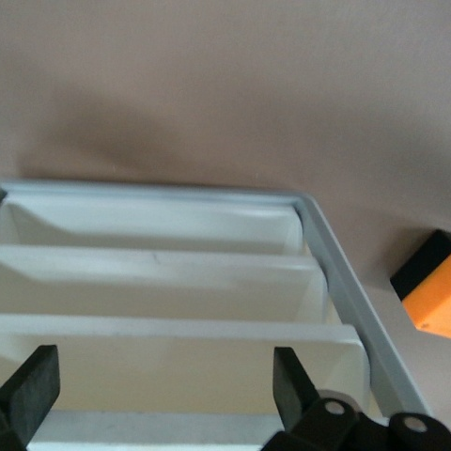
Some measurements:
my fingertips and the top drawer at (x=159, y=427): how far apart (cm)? 2.8 cm
